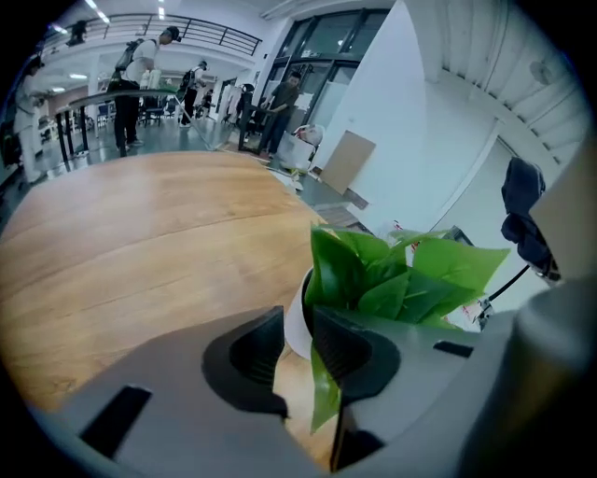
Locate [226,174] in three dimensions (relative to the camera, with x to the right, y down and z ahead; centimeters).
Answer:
(-24.7, -22.1, 42.8)

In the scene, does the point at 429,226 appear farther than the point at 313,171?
No

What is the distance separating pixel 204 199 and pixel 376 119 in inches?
109.75

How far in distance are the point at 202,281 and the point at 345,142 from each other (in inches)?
112.48

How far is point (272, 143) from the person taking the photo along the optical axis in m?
2.312

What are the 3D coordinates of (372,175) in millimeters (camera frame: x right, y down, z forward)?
(1237, -1041, 2072)

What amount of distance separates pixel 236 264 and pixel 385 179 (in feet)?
8.202

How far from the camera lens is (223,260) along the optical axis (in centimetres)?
21.6

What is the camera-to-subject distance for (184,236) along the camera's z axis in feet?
0.701

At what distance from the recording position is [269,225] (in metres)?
0.326

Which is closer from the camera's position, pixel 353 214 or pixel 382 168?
pixel 382 168

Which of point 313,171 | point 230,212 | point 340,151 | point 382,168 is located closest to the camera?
point 230,212

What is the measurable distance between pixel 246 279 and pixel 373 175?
99.68 inches

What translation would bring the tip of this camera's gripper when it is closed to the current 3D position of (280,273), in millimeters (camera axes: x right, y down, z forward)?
(-40, 8, 135)

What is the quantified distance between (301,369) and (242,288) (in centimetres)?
13.9

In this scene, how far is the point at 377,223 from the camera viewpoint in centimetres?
221.5

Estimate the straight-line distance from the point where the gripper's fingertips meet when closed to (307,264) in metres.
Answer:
0.175

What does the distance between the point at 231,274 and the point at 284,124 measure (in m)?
2.838

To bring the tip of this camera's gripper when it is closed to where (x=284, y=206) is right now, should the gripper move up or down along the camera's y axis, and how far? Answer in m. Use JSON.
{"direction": "up", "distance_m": 0.148}

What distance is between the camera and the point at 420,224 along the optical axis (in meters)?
1.757

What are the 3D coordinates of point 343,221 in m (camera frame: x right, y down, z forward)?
(0.643, -0.236, 1.929)

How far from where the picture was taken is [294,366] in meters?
0.141

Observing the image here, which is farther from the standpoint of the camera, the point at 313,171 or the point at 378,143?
the point at 313,171

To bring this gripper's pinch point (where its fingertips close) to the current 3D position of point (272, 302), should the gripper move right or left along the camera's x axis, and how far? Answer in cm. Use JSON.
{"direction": "left", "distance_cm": 4.6}

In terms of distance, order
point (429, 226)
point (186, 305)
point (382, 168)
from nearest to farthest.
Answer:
point (186, 305) < point (429, 226) < point (382, 168)

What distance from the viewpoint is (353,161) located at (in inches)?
85.72

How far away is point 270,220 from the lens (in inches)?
13.38
